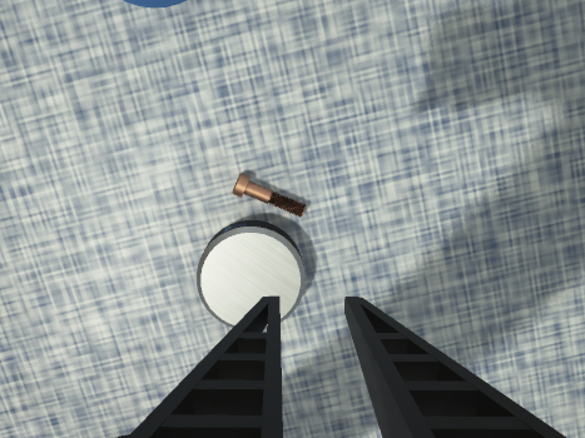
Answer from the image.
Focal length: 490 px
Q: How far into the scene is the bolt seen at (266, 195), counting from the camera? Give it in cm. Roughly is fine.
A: 39 cm.
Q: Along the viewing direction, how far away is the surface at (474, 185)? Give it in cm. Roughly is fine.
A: 41 cm.
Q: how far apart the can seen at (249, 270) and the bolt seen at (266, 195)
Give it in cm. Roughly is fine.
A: 6 cm.
